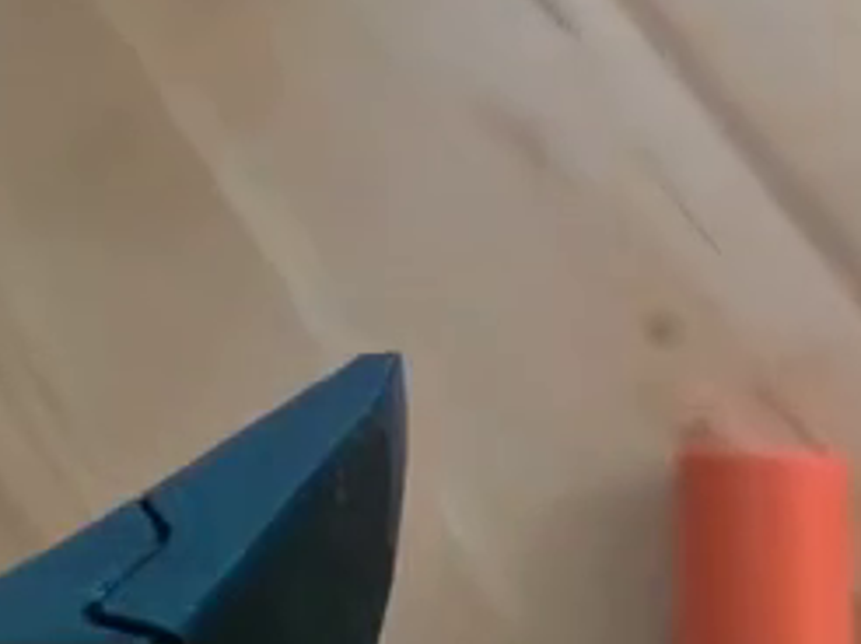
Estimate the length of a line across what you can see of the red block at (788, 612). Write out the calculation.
Actual size ≈ 3.0 cm
Opposite edges: (673, 612), (855, 612)
Size in pixels = 855 − 673 = 182 px
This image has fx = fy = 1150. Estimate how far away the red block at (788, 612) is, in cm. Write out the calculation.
Depth = focal length × actual size / size in pixels = 1150 × 3.0 / 182 = 19.0 cm
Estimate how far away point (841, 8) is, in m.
0.24
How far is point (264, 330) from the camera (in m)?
0.22
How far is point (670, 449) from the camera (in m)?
0.22
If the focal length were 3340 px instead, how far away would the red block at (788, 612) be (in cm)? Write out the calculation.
Depth = focal length × actual size / size in pixels = 3340 × 3.0 / 182 = 55.1 cm
